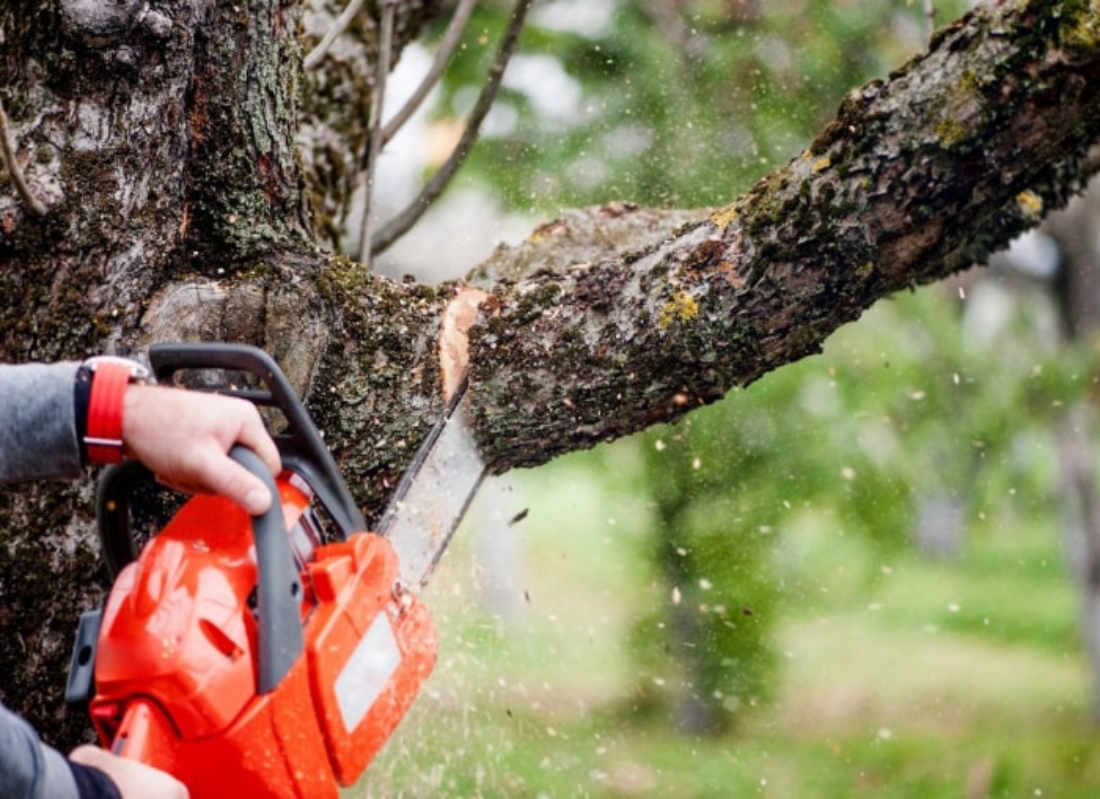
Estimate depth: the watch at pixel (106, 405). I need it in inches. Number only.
35.9
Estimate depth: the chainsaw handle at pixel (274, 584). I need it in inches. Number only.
36.5
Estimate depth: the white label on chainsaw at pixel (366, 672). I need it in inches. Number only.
39.2
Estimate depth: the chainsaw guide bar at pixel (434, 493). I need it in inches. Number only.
45.6
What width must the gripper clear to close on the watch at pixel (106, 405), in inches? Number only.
1.0
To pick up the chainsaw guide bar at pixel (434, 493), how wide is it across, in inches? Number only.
2.0
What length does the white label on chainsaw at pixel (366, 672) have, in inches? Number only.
2.8
